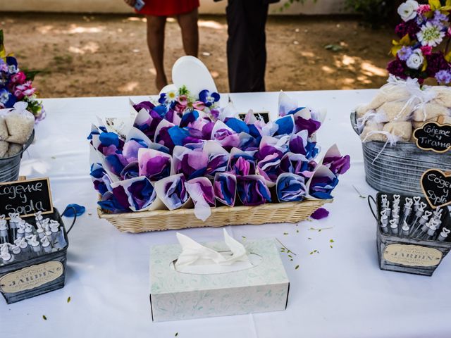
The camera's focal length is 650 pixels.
### The tissue box @ (216, 285) is how far from the camera? Round it. Don't use digits.
one hundred centimetres

### What's the distance from my viewpoint to the spot at pixel (400, 160)? Round it. Don't use digits.
one hundred twenty-five centimetres

### how far the tissue box @ (216, 285) from the wicker basket @ (215, 216)
Round it. Don't use digits.
nineteen centimetres

